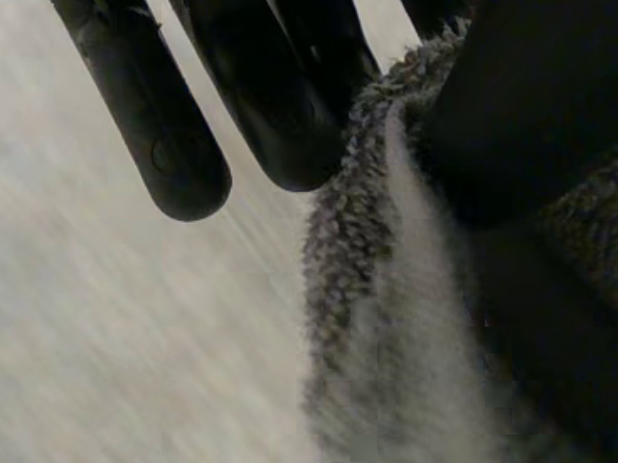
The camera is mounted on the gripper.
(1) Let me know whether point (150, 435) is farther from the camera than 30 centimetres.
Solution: Yes
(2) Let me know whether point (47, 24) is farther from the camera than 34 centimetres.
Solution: Yes
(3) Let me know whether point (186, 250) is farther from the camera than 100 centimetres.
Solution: No
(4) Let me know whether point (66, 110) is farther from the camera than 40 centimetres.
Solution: Yes
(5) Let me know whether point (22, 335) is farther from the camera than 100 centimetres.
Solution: No
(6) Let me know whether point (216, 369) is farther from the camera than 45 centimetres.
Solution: Yes
